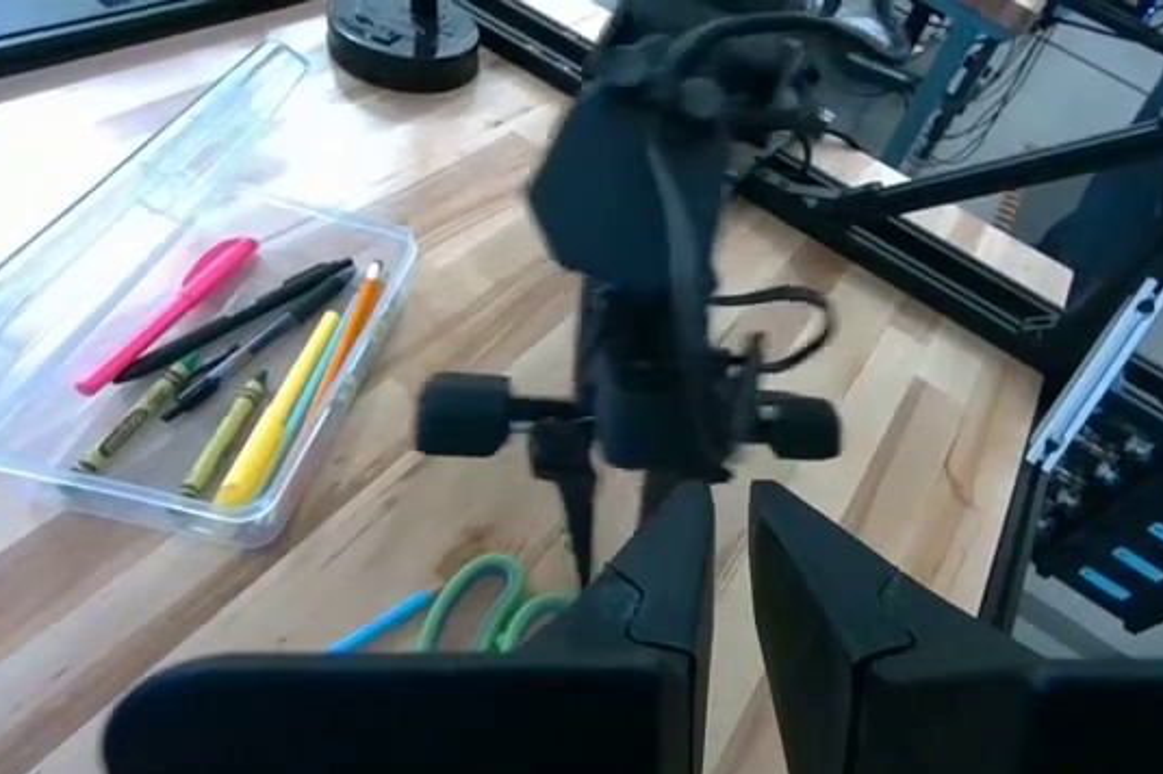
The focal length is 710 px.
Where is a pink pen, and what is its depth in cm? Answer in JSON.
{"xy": [222, 261], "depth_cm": 41.8}
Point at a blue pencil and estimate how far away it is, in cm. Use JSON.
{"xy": [400, 614], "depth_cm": 32.5}
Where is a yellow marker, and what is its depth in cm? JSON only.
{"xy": [250, 467], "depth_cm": 35.0}
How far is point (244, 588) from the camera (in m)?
0.32
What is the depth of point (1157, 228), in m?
0.47
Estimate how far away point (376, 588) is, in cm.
33.2
